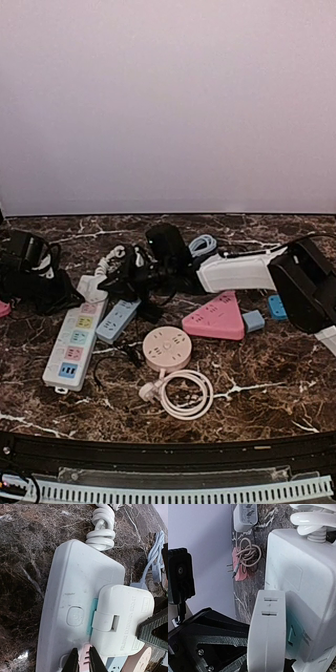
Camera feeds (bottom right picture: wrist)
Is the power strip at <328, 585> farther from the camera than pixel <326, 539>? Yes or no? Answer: no
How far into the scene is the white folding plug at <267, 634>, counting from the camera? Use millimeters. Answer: 79 millimeters
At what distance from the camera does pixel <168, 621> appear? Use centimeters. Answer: 16.7 centimeters
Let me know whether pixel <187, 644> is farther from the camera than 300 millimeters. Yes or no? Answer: no
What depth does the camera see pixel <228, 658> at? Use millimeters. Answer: 161 millimeters
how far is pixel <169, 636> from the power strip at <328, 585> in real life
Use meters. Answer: 0.145 meters
